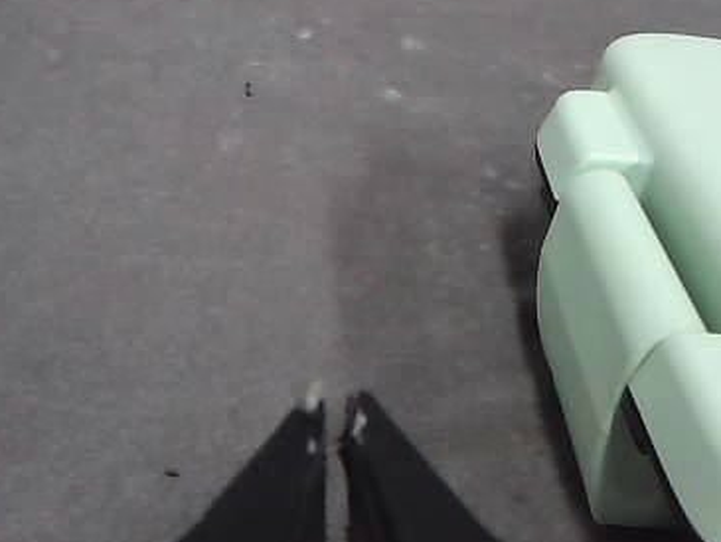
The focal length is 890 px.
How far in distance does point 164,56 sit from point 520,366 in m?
0.267

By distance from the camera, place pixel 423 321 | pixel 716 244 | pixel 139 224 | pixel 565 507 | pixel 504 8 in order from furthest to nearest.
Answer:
pixel 504 8, pixel 139 224, pixel 423 321, pixel 565 507, pixel 716 244

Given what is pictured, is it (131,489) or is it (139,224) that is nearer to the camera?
(131,489)

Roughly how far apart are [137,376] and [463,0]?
0.398 metres

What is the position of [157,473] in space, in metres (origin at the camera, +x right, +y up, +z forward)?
(-0.057, -0.056, 0.254)

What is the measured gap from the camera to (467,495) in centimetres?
26.3

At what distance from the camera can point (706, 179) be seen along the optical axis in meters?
0.256

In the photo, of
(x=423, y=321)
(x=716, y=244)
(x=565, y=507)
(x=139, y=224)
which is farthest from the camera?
(x=139, y=224)

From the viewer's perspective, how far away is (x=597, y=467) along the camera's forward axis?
250 millimetres

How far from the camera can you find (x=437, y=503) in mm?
91

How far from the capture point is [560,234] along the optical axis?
279 mm

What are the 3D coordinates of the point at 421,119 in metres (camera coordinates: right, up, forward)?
(0.031, 0.075, 0.444)

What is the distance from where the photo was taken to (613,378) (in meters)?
0.233

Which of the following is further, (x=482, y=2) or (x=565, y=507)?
(x=482, y=2)

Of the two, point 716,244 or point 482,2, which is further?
point 482,2

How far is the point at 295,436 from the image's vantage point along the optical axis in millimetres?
107

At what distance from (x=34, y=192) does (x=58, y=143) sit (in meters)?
0.040

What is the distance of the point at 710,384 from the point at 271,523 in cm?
14.0

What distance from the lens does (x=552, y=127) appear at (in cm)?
30.6

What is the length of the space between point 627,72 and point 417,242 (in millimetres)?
102

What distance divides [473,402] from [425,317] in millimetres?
42

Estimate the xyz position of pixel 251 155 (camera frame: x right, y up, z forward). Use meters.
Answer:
(-0.049, 0.052, 0.397)

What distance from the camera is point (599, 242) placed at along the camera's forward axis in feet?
0.830
